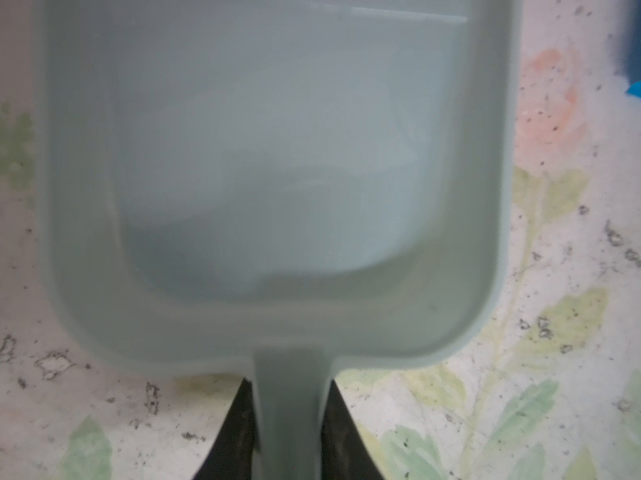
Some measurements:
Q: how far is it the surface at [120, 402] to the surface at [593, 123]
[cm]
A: about 22.5 centimetres
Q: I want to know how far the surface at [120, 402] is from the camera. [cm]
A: about 9.6 centimetres
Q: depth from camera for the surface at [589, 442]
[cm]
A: about 16.0 centimetres
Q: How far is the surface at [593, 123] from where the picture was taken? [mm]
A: about 133 millimetres
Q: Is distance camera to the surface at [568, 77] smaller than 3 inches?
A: no
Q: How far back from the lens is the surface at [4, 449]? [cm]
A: about 8.8 centimetres
